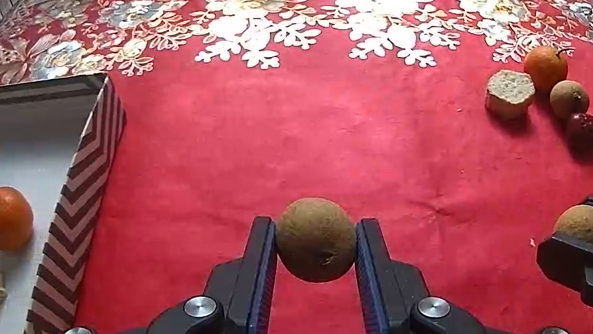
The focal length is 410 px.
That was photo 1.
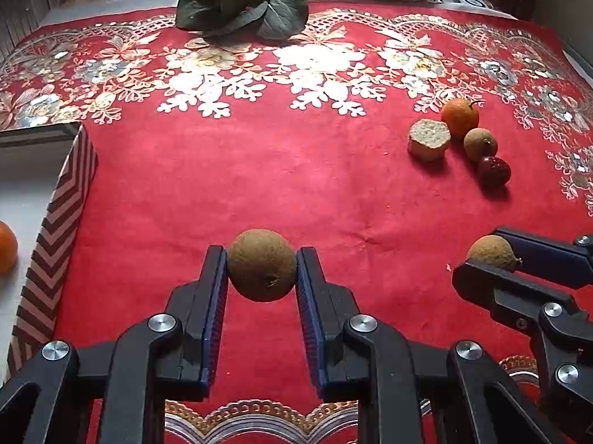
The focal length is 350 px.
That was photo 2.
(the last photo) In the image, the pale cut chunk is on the right.
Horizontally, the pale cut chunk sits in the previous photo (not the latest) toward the right.
